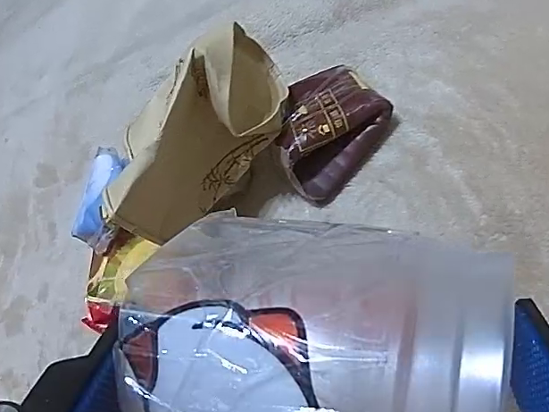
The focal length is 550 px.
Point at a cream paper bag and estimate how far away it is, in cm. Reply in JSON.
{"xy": [194, 140], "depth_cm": 21.3}
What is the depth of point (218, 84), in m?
0.209
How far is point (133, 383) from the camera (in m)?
0.094
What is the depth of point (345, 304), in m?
0.092
